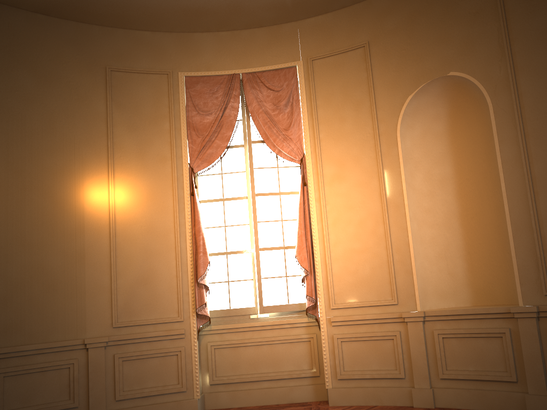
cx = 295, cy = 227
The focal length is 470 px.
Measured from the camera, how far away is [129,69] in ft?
17.2

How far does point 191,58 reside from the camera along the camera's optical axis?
215 inches

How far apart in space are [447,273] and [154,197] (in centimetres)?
320

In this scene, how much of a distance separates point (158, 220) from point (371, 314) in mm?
2453

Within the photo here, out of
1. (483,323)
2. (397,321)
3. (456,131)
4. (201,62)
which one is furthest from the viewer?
(201,62)

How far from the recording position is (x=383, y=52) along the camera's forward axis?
5.02m

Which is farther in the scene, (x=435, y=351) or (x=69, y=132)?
(x=69, y=132)

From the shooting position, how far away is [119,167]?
507 centimetres

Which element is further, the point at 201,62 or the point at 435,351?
the point at 201,62

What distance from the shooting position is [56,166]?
15.7ft

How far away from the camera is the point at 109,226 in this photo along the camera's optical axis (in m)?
4.93

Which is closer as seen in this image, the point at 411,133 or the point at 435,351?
the point at 435,351

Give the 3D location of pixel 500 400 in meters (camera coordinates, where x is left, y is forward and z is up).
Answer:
(-1.77, 4.08, -1.49)

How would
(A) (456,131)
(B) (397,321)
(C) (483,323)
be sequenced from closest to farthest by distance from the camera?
(C) (483,323)
(B) (397,321)
(A) (456,131)

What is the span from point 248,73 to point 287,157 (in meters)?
1.11

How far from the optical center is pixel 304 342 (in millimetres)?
5201

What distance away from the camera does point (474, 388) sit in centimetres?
426

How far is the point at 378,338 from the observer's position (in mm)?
4744

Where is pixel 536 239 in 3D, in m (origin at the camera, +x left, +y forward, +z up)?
(-2.00, 3.94, -0.10)

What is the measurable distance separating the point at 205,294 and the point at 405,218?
2.25 meters

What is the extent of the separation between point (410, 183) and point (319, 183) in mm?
956

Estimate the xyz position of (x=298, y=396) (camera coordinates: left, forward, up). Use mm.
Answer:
(-38, 5088, -1827)

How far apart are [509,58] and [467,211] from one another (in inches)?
58.9
